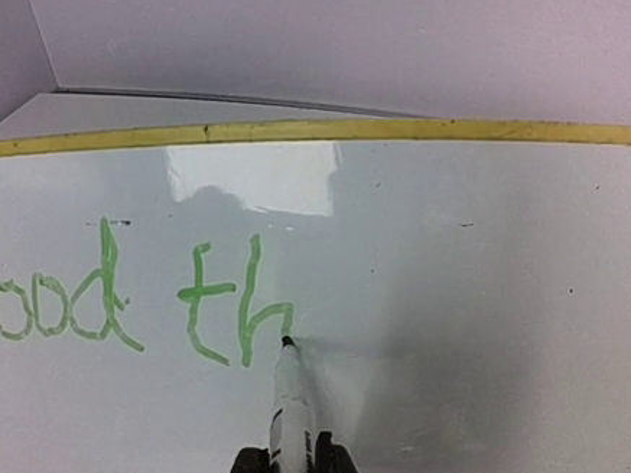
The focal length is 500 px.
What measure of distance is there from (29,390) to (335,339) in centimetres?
12.1

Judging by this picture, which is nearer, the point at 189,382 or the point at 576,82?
the point at 189,382

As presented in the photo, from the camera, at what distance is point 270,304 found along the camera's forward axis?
145mm

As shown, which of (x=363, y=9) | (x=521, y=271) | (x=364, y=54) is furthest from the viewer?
(x=364, y=54)

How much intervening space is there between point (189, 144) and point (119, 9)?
0.630m

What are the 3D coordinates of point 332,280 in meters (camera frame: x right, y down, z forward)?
(0.005, 0.012, 0.141)

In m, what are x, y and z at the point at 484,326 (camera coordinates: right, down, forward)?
(0.049, 0.026, 0.138)

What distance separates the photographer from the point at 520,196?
129 millimetres

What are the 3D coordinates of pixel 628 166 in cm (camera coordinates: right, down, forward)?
(9.0, -1.9, 12.3)

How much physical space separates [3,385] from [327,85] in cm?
52.4

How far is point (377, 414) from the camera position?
147mm

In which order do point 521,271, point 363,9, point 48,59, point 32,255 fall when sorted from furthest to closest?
point 48,59, point 363,9, point 32,255, point 521,271

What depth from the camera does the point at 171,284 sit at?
0.148m

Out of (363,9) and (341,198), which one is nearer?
(341,198)

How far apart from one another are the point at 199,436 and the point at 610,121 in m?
0.531

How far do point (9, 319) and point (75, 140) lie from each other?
0.245ft

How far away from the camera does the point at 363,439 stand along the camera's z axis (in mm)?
150

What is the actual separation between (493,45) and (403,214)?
1.442 feet

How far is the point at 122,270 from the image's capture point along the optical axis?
0.149 m

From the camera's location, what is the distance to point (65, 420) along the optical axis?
0.164 m

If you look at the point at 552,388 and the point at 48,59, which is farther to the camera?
the point at 48,59

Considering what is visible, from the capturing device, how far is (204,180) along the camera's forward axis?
5.52 inches

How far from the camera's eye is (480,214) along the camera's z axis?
0.132 metres
